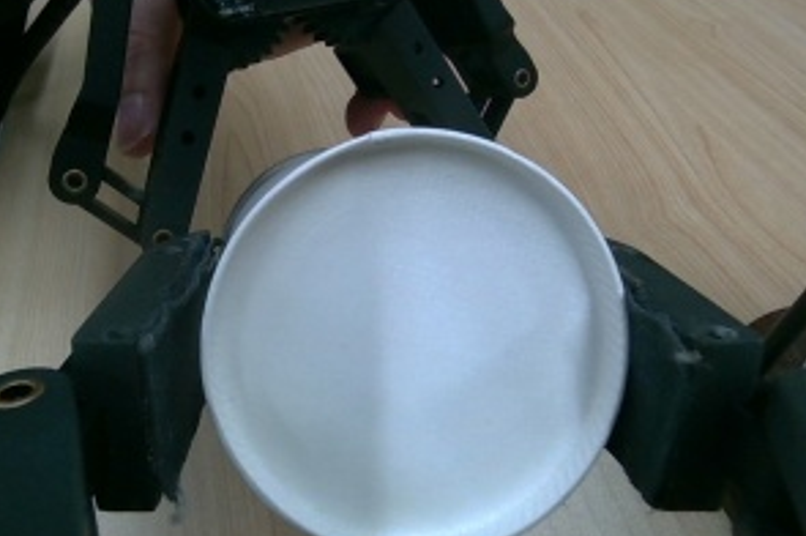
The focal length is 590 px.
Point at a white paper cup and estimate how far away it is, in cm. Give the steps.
Location: (416, 337)
Endpoints: (203, 344), (624, 344)
Size in the image = 624 − 203 = 421 px
Physical size ≈ 5.8 cm
Distance = focal length × physical size ÷ size in the image = 590 × 5.8 ÷ 421 = 8.1 cm
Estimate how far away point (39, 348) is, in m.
0.237
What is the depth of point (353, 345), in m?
0.082
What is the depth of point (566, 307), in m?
0.083
